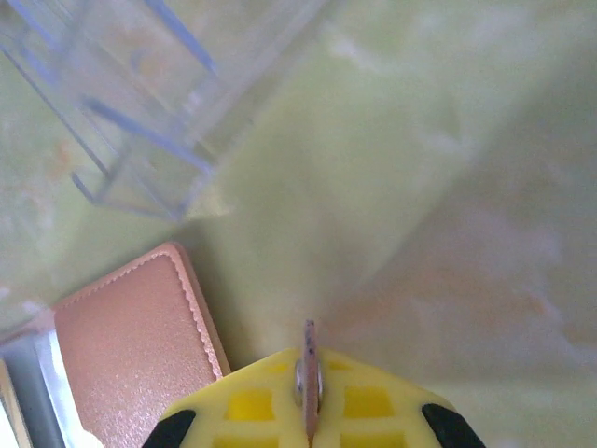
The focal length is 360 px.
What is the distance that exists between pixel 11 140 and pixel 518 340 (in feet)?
0.60

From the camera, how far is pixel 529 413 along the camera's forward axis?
0.08 m

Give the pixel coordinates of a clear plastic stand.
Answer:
[141, 112]

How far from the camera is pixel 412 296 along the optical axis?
88mm

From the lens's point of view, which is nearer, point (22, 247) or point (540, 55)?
point (540, 55)

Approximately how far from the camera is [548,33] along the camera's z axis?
7.7 cm

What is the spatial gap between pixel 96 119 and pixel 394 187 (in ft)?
0.34

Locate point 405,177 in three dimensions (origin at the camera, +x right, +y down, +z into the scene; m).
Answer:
(0.025, -0.011, 0.088)

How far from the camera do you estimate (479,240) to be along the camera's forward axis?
8.2cm

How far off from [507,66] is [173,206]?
0.10 meters

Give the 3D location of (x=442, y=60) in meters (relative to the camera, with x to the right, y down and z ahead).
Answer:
(0.033, -0.039, 0.085)

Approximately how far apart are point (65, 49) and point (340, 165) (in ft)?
0.37

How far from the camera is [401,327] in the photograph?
8.9 centimetres

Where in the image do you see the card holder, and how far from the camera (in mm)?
[131, 358], 113 mm

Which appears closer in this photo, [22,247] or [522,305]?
[522,305]

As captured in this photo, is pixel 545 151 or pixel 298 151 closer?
pixel 545 151

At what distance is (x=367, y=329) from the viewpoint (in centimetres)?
9.2

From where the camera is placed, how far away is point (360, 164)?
0.302ft

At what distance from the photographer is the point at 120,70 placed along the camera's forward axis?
4.75 inches
